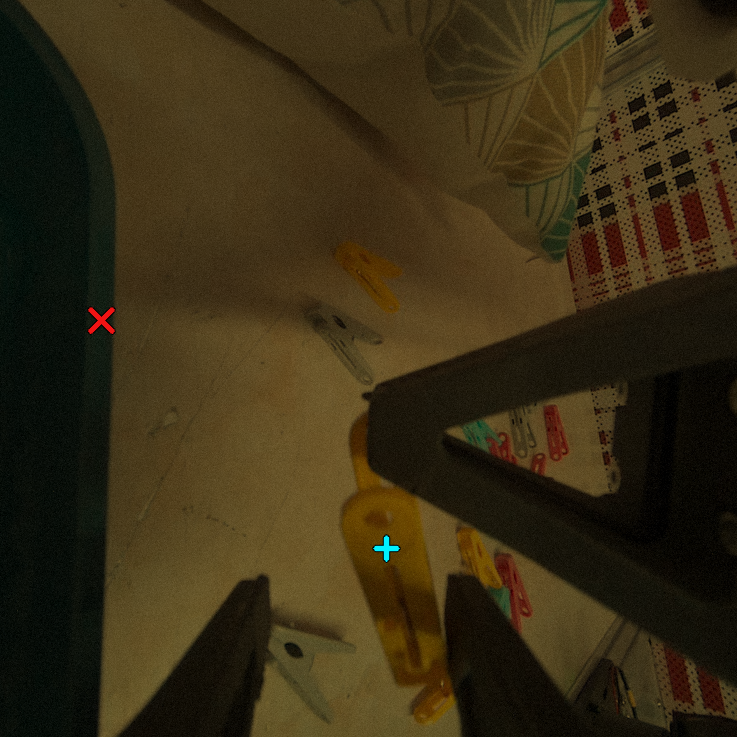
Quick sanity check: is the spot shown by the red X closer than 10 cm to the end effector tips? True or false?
true
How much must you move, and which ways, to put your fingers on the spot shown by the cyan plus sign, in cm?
right 0.6 cm; up 2.0 cm; back 0.4 cm
